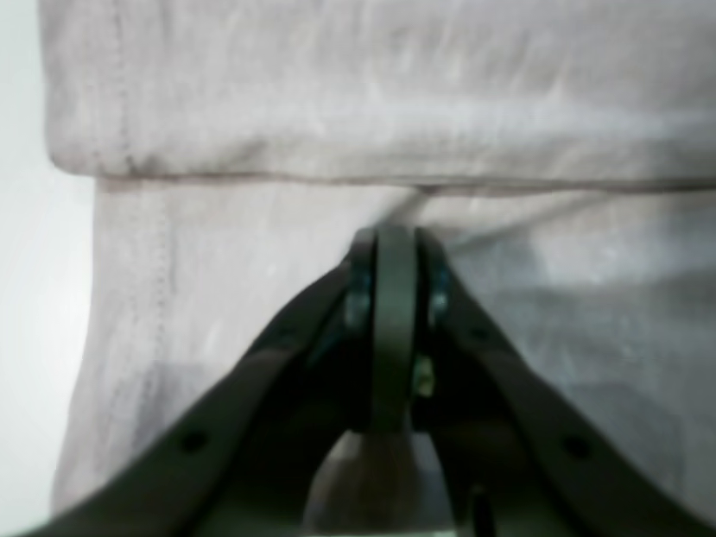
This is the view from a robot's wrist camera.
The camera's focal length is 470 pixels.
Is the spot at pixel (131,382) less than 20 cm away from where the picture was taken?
Yes
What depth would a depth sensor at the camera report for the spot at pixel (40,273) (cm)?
14 cm
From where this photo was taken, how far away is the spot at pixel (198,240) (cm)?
14 cm
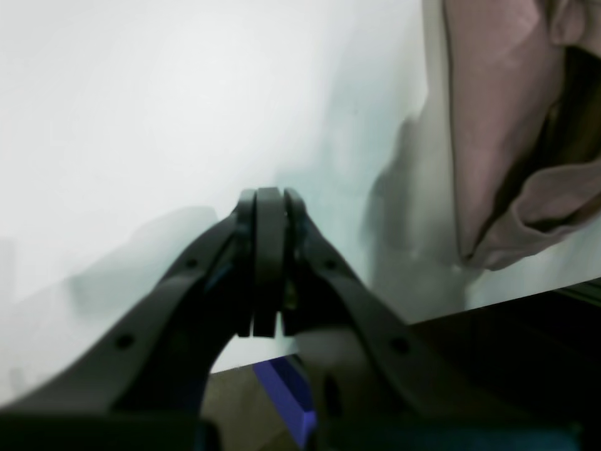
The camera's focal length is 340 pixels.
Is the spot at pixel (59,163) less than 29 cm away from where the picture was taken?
Yes
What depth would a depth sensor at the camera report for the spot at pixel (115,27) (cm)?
13 cm
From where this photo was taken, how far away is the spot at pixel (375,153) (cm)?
20 cm
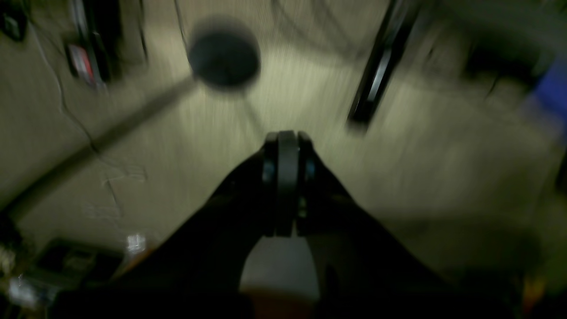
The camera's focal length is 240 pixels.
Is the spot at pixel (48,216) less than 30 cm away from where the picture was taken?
No
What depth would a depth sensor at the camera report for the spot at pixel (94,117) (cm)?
32 cm
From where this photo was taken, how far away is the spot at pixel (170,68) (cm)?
27 cm
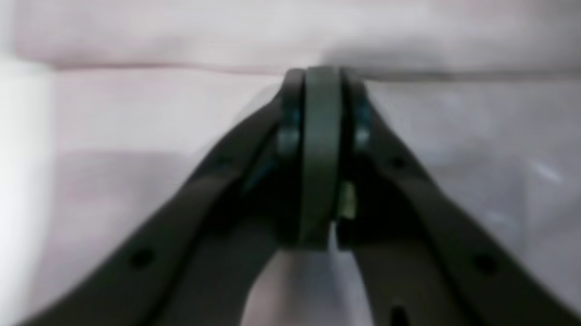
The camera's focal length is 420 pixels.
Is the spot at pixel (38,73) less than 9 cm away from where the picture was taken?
No
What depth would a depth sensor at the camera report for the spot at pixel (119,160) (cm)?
16 cm
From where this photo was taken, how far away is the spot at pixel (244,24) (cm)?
15 cm
